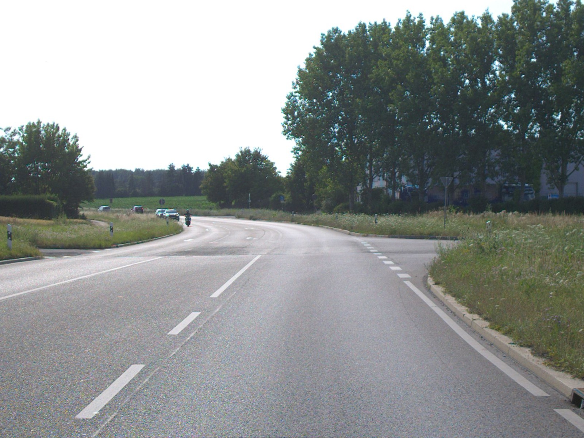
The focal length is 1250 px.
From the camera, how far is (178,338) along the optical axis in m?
14.5

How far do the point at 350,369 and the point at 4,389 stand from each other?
3.30 meters

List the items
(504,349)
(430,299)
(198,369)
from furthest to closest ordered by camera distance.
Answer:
(430,299) → (504,349) → (198,369)

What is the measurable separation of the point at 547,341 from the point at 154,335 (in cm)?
477

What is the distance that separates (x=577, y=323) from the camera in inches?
530

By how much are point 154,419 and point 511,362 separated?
15.5 feet

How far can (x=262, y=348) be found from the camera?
44.7 ft

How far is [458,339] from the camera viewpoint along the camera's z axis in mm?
14868

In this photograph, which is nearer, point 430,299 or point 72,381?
point 72,381

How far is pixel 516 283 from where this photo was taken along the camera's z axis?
19.7m

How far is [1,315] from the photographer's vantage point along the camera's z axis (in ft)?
57.2

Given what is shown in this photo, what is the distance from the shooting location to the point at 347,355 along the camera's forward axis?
13062 millimetres

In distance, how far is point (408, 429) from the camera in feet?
28.7

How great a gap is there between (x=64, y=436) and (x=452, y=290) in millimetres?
13972

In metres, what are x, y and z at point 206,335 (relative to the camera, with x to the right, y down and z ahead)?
(-1.03, 1.39, 15.04)

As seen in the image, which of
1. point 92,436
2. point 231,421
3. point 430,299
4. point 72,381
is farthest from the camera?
point 430,299

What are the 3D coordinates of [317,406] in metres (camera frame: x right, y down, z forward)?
(0.20, 1.43, 9.59)

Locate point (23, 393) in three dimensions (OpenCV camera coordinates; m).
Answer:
(-2.19, 1.42, 10.17)

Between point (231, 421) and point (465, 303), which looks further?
point (465, 303)

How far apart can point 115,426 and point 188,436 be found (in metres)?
0.66

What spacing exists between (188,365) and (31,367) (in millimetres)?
1493

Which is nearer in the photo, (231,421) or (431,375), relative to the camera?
(231,421)

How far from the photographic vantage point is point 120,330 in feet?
50.9
